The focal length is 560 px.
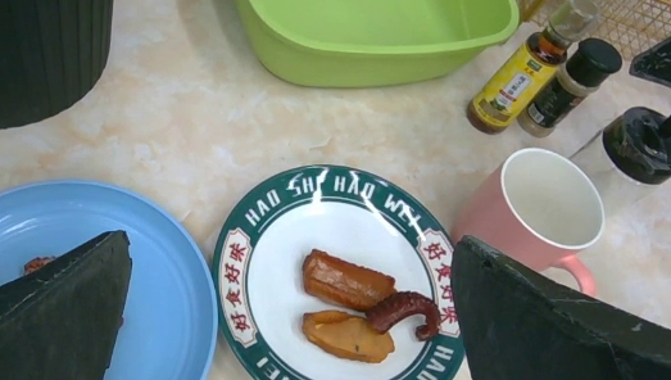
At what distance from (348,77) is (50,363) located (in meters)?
0.437

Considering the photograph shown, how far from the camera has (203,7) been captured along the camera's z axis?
1.766ft

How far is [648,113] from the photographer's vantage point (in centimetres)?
47.3

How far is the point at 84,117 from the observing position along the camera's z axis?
43.7cm

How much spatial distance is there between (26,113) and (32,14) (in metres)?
0.104

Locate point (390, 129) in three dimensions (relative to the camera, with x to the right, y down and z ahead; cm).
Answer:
(5.1, -5.8, 53.4)

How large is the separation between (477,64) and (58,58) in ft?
1.408

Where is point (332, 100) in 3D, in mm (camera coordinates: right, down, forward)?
(-4, -85, 529)

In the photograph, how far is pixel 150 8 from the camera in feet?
1.695

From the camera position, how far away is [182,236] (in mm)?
387

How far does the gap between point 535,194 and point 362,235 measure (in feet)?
0.455

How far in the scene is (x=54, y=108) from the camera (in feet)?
1.381

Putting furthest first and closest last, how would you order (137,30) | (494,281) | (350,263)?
1. (137,30)
2. (350,263)
3. (494,281)

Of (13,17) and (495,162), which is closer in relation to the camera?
(13,17)

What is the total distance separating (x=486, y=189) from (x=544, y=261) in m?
0.064

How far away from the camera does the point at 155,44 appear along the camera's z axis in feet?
1.632

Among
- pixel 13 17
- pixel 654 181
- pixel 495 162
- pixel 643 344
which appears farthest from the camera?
pixel 495 162

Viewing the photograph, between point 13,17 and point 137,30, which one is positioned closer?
point 13,17

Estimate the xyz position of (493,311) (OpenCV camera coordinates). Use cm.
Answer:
(3.3, 2.6, 12.2)

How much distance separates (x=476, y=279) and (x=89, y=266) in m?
0.087

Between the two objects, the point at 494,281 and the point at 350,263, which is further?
the point at 350,263

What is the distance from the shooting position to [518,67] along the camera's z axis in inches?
19.87

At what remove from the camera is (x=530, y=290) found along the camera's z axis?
4.17 inches
